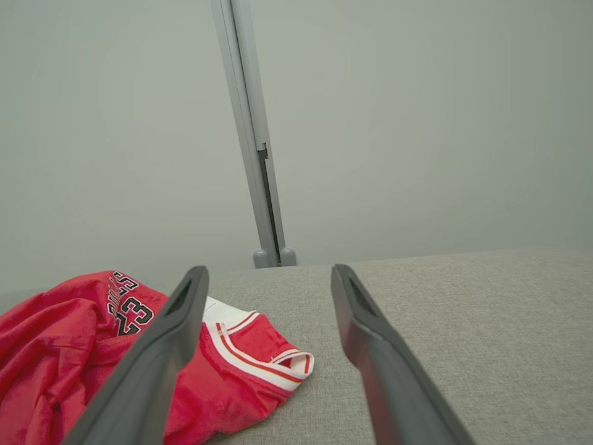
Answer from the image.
Operator: Report the depth value at the surface at column 512, row 334. I need it in inches. No need to be exact. Leave out the unit.
Robot: 11
Operator: Find the depth of the surface at column 473, row 32. I need it in inches. No need to be exact. Leave out the unit.
Robot: 22
Operator: closest to cam between the surface at column 570, row 56 and the surface at column 5, row 243?
Robot: surface at column 570, row 56
Operator: Would the surface at column 7, row 172 be more than 14 inches from the camera in this shot? Return a boolean.
Robot: True
Operator: Which one is deeper in the image, the surface at column 286, row 254 or the surface at column 585, row 385?
Robot: surface at column 286, row 254
Operator: If I drew a straight line from the surface at column 5, row 243 to the surface at column 512, row 334, how long would it be in inches? No need to be exact. Leave out the unit.
Robot: 44
